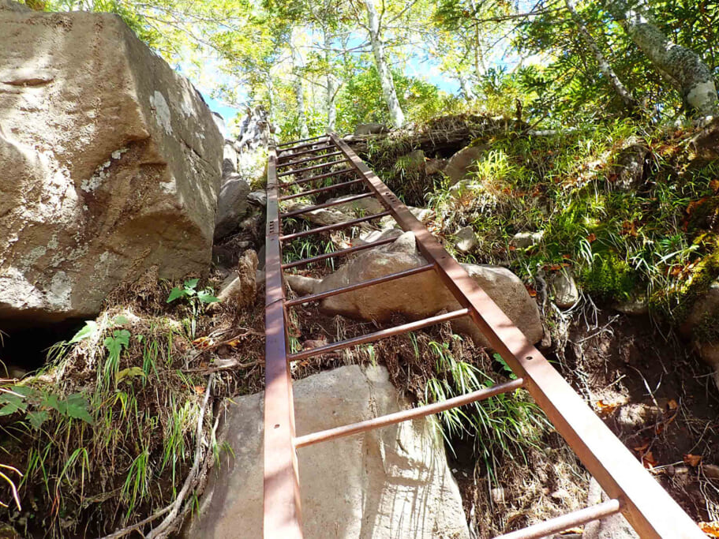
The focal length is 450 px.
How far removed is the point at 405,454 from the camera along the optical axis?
2044mm

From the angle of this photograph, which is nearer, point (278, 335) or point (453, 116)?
point (278, 335)

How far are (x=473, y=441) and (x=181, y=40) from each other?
902 cm

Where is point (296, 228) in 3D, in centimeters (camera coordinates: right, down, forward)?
(-54, -35, 382)

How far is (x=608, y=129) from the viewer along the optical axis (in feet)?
11.1

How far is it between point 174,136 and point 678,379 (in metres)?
3.22

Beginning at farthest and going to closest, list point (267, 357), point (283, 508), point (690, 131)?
point (690, 131) → point (267, 357) → point (283, 508)

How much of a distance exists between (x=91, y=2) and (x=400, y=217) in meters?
9.29

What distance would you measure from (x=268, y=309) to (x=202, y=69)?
428 inches

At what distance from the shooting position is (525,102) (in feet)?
15.7

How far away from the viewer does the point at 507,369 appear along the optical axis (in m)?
2.45

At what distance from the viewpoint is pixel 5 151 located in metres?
2.02

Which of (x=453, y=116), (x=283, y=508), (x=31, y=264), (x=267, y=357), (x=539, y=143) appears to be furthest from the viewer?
(x=453, y=116)

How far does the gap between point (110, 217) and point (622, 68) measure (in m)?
4.52

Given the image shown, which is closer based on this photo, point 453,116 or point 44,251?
point 44,251

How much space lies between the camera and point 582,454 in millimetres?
1087

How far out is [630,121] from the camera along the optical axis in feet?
11.5

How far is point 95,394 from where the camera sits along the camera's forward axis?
198 centimetres

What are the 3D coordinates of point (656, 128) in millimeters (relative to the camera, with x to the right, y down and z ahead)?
(2166, -1030, 3244)

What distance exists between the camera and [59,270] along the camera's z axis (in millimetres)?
2258

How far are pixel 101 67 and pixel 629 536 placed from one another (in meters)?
3.39

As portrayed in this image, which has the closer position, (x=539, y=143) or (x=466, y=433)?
(x=466, y=433)

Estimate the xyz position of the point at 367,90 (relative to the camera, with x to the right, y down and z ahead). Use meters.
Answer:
(0.14, -3.16, 7.90)
